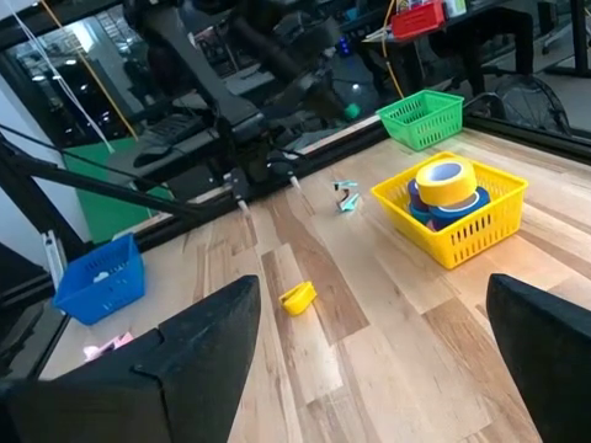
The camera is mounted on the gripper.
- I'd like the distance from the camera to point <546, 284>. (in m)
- 0.320 m
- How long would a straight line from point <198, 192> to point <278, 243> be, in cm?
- 63.7 cm
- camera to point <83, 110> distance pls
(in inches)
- 137.4 in
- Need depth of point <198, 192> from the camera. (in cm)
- 117.0 cm
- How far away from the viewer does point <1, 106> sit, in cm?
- 303.2 cm
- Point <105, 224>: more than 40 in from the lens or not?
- Yes
